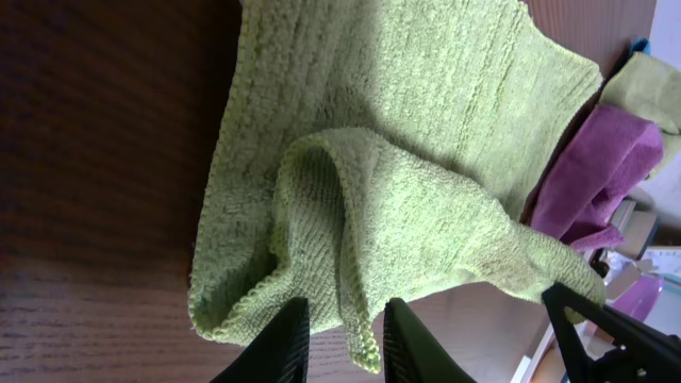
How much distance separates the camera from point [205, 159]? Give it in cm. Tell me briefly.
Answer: 9.3 cm.
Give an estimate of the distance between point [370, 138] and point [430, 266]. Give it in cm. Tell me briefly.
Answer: 9.7 cm or so.
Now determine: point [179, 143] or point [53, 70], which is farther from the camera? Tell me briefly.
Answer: Farther: point [179, 143]
